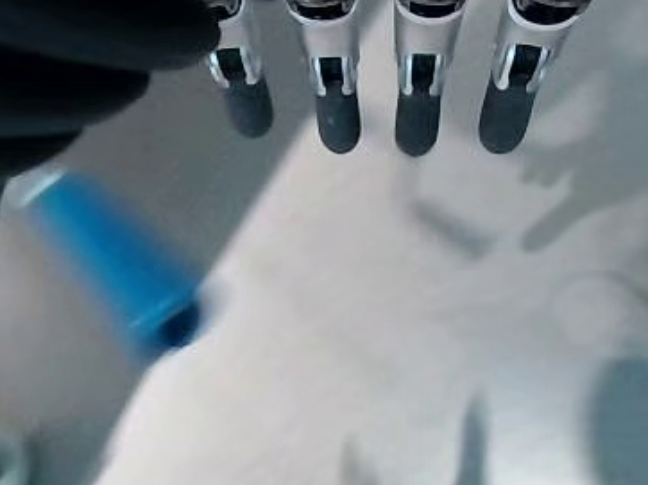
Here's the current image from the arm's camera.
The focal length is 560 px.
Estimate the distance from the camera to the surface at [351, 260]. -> 475 mm
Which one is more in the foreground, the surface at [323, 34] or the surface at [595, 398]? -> the surface at [323, 34]
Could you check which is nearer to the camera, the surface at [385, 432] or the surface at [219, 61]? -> the surface at [219, 61]
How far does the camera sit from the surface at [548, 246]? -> 443 mm
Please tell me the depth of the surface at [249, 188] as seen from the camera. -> 502 mm
